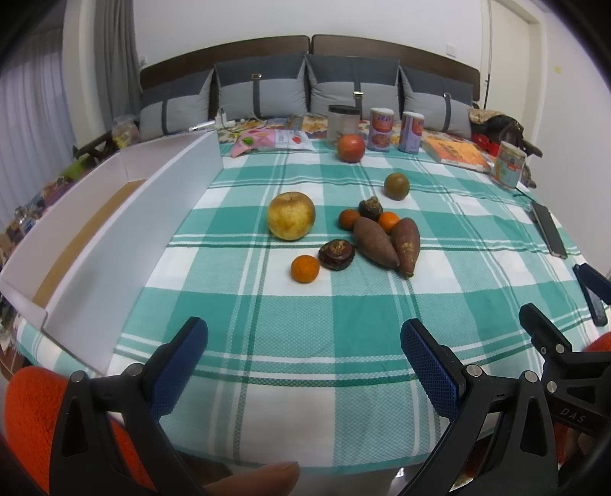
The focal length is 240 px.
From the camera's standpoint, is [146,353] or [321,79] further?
[321,79]

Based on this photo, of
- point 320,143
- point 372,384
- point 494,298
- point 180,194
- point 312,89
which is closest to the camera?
point 372,384

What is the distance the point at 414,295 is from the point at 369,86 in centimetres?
134.8

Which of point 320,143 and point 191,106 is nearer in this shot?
point 320,143

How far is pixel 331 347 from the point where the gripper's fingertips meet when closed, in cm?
9.8

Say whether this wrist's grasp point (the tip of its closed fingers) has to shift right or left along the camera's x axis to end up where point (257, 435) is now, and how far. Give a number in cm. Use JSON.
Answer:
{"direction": "left", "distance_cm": 3.6}

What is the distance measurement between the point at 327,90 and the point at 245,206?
3.817 ft

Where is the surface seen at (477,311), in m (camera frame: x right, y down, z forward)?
(0.210, 0.071, 0.220)

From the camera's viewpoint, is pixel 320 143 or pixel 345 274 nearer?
pixel 345 274

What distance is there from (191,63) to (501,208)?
1845mm

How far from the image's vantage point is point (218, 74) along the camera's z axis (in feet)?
3.639

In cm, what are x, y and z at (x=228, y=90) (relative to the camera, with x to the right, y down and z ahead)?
(-44.4, -97.7, 112.6)

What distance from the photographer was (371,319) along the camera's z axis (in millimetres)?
227

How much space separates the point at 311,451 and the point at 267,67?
61.42 inches

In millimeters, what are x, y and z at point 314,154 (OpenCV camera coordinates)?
(31, -243, 552)

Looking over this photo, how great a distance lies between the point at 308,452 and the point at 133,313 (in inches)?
9.63

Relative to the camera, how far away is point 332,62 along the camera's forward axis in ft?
3.430

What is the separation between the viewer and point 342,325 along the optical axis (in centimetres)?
22.3

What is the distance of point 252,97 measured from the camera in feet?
3.721

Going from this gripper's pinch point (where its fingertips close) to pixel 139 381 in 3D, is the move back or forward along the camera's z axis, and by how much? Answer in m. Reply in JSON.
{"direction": "back", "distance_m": 0.074}

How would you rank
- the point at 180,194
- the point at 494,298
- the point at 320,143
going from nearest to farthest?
the point at 494,298
the point at 180,194
the point at 320,143

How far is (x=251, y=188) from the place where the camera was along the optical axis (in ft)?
1.400

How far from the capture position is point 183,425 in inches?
5.72

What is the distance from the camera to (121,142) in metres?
1.060

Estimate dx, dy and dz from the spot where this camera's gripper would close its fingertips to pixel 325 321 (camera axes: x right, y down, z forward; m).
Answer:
(0.024, 0.034, 0.098)

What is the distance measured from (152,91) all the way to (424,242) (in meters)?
1.822

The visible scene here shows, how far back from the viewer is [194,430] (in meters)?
0.144
